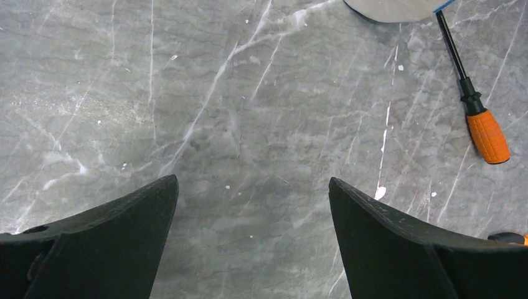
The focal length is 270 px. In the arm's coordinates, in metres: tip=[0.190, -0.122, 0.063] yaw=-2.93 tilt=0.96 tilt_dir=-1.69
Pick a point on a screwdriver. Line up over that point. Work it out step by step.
Screwdriver: at (488, 138)
Going straight down, the gripper lands at: (222, 174)
Gap right in the image ≈ 0.297 m
Gap up in the image ≈ 0.034 m
Image right, in the arm's axes = (cos(yaw), sin(yaw)) = (cos(-2.93), sin(-2.93)) = (-0.978, -0.210)
Image up, in the arm's axes = (-sin(yaw), cos(yaw)) = (0.210, -0.978)
Move = gap right × image right + gap up × image up = 0.297 × (-0.978, -0.210) + 0.034 × (0.210, -0.978) = (-0.283, -0.096) m
Target = tip + move = (0.190, -0.122) + (-0.283, -0.096) = (-0.093, -0.218) m
Distance to move = √((-0.283)² + (-0.096)²) = 0.299 m
Lined up to begin with (within 0.02 m)? 0.299 ≥ 0.02, so no
